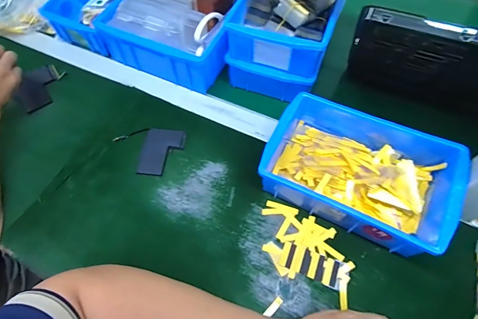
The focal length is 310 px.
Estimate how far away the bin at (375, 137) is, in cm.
37.5
